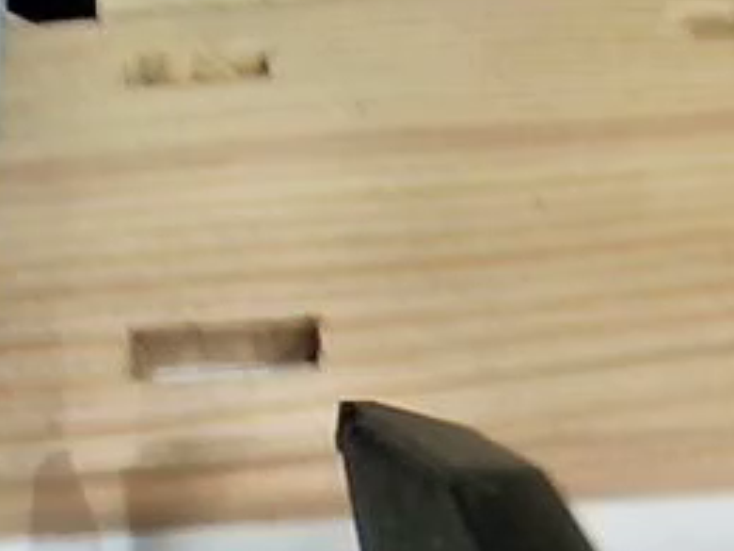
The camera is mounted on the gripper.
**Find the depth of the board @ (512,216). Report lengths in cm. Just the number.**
17.4

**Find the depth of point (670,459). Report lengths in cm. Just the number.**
14.5

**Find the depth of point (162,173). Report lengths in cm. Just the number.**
17.3

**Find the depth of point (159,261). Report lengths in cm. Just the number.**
15.7

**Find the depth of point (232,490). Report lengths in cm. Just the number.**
13.2

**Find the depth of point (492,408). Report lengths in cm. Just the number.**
14.5

